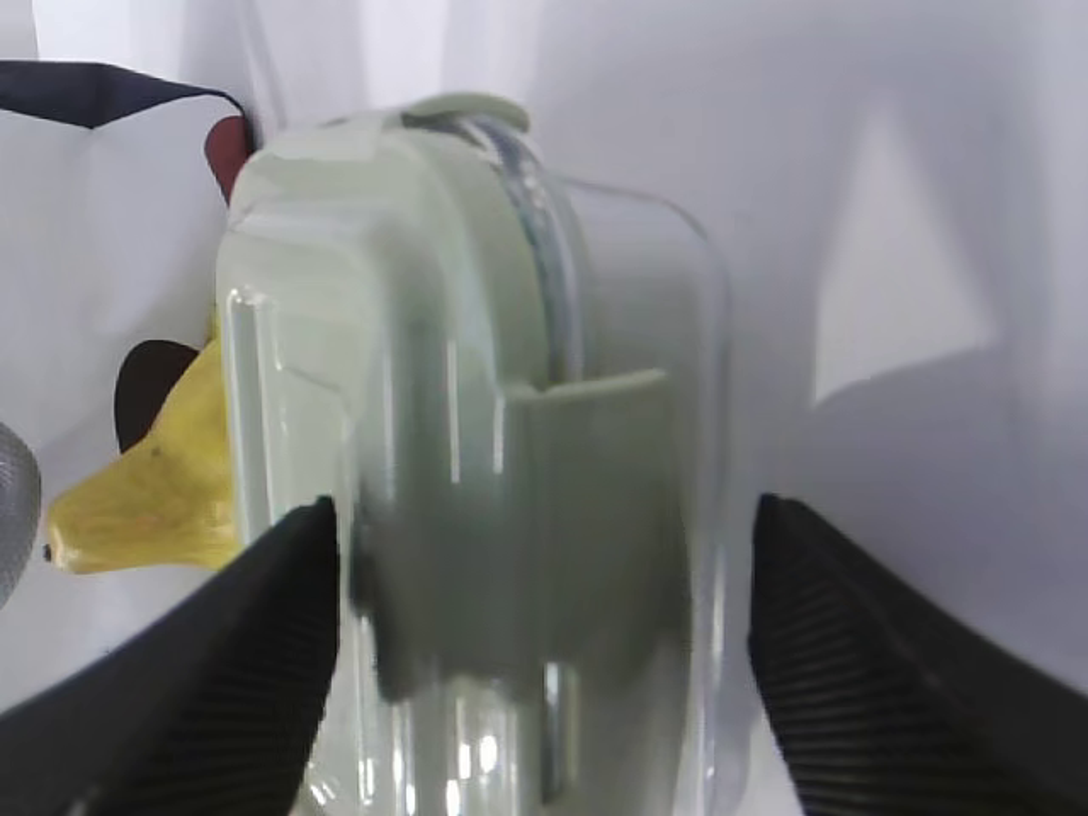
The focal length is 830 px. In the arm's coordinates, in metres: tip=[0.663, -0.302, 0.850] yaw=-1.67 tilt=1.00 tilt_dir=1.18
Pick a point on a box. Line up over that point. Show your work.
Box: at (509, 512)
Going straight down, the gripper lands at: (539, 552)
Error right in the image ≈ 0.016 m (measured in the arm's xy plane; from this camera angle, the point appears left of the landing spot)
Error up in the image ≈ 0.014 m
Image right, in the arm's axes = (cos(yaw), sin(yaw)) = (cos(-1.67), sin(-1.67)) = (-0.099, -0.995)
Image up, in the arm's axes = (-sin(yaw), cos(yaw)) = (0.995, -0.099)
Move = error right × image right + error up × image up = 0.016 × (-0.099, -0.995) + 0.014 × (0.995, -0.099) = (0.012, -0.017) m
Target = tip + move = (0.663, -0.302) + (0.012, -0.017) = (0.675, -0.319) m
Distance to move = √(0.012² + (-0.017)²) = 0.021 m
Lined up before moving (within 0.02 m)? 0.021 ≥ 0.02, so no
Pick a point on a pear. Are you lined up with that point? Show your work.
Pear: at (152, 487)
Going straight down, the gripper lands at: (539, 552)
Error right in the image ≈ -0.134 m
Error up in the image ≈ -0.020 m (measured in the arm's xy plane; from this camera angle, the point appears above the landing spot)
Image right, in the arm's axes = (cos(yaw), sin(yaw)) = (cos(-1.67), sin(-1.67)) = (-0.099, -0.995)
Image up, in the arm's axes = (-sin(yaw), cos(yaw)) = (0.995, -0.099)
Move = error right × image right + error up × image up = -0.134 × (-0.099, -0.995) + (-0.020) × (0.995, -0.099) = (-0.007, 0.135) m
Target = tip + move = (0.663, -0.302) + (-0.007, 0.135) = (0.656, -0.167) m
Distance to move = √((-0.007)² + 0.135²) = 0.135 m
Lined up (within 0.02 m)? 0.135 ≥ 0.02, so no
